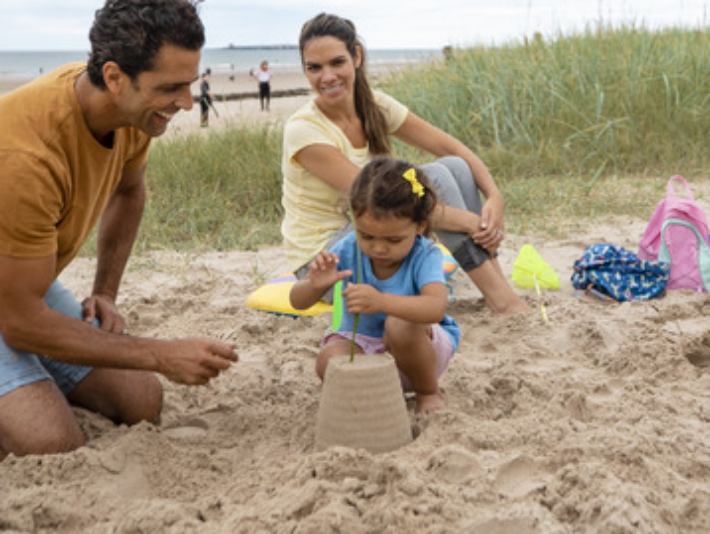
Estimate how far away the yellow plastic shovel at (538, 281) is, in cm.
429.3
